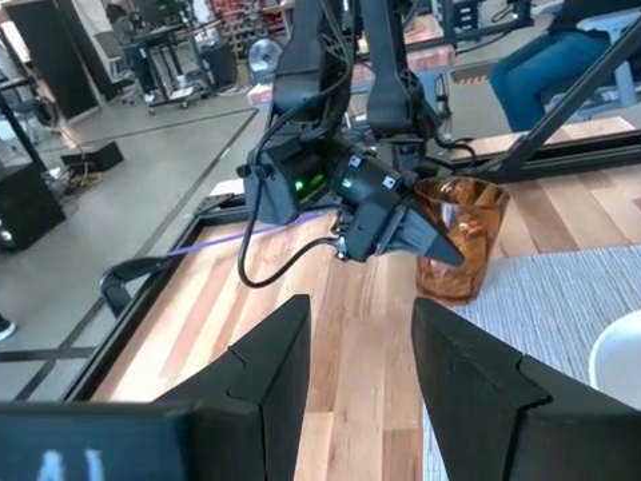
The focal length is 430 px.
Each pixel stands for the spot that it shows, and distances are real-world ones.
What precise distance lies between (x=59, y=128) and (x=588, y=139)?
5.887 metres

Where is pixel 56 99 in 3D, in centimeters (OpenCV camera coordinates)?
(-314.3, -168.0, 519.7)

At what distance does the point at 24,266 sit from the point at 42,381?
5.316ft

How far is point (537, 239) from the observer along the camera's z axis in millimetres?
541

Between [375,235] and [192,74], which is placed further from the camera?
[192,74]

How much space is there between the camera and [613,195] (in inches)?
22.76

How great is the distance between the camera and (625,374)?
301 mm

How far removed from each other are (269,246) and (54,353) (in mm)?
2173

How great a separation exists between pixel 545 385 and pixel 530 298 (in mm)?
443

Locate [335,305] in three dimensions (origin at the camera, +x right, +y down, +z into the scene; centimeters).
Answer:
(1.9, 8.0, 53.5)

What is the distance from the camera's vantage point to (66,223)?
12.993ft

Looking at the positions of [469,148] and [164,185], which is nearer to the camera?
[469,148]

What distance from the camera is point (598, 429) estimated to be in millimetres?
45

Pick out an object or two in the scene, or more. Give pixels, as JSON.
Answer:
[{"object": "seated person", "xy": [568, 55]}]

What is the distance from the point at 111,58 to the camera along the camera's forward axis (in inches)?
219.52

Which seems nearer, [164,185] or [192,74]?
[164,185]

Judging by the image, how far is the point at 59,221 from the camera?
3.925 m

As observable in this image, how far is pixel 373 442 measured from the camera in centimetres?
36.6
